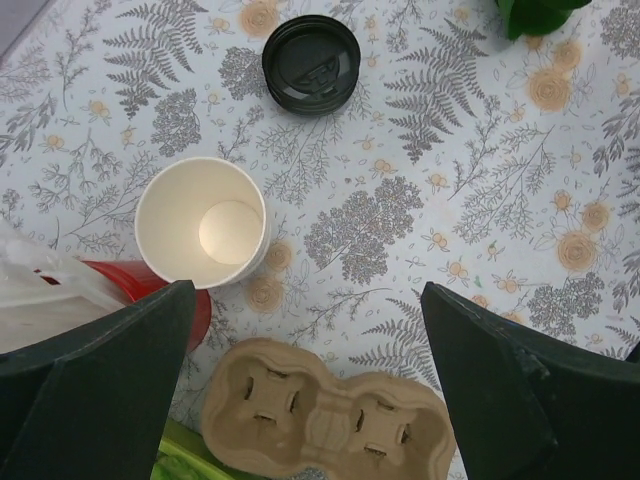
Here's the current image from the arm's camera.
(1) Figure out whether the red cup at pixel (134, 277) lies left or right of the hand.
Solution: It's left for the red cup at pixel (134, 277).
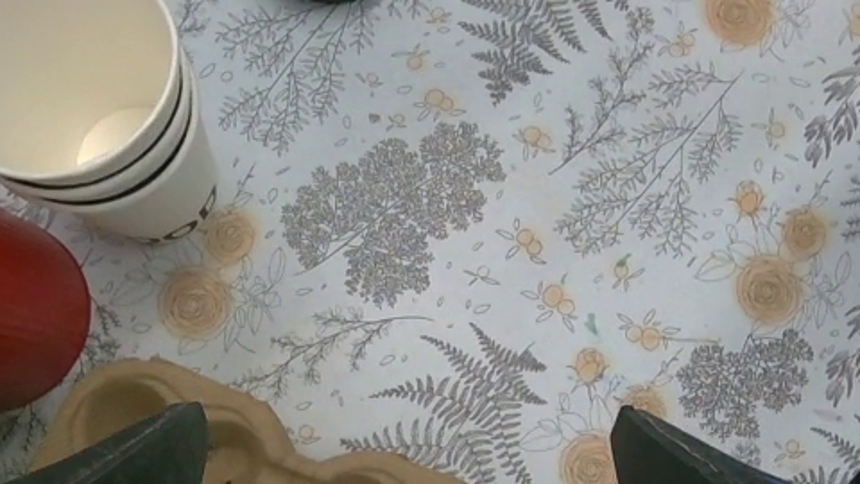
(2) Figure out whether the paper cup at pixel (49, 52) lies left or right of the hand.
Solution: It's left for the paper cup at pixel (49, 52).
